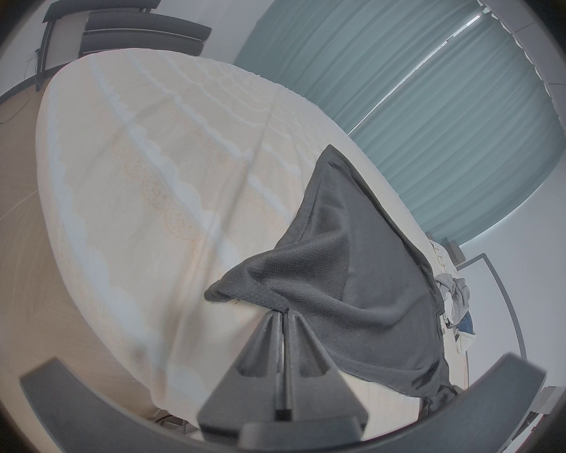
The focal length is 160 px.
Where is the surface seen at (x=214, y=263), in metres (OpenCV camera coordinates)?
(-0.044, 0.024, 0.100)

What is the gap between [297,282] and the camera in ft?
0.400

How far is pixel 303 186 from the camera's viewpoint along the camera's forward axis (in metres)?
0.217

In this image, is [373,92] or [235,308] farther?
[373,92]

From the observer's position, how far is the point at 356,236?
227 mm

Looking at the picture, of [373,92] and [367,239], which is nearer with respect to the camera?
[367,239]

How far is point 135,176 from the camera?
89mm

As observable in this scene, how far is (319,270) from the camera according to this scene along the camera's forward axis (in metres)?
0.137

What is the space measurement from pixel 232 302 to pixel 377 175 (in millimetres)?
958

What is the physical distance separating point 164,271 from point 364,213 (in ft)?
1.068

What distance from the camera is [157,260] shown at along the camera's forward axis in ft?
0.260

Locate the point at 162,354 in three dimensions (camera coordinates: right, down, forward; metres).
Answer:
(-0.063, 0.067, 0.059)

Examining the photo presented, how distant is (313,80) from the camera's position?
4.188ft

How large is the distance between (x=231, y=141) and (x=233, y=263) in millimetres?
140

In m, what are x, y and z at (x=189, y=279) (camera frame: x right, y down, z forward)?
(-0.055, 0.031, 0.085)

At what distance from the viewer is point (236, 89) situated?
0.292m

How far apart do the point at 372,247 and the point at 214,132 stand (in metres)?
0.274

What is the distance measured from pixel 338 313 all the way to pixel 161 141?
216mm

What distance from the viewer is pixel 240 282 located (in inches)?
3.71

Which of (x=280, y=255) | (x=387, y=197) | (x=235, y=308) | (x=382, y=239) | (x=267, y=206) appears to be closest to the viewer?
(x=235, y=308)

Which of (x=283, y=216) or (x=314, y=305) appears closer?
(x=314, y=305)

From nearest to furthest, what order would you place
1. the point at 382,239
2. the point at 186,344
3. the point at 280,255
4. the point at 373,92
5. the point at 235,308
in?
the point at 186,344, the point at 235,308, the point at 280,255, the point at 382,239, the point at 373,92

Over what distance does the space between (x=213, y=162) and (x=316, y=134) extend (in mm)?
388
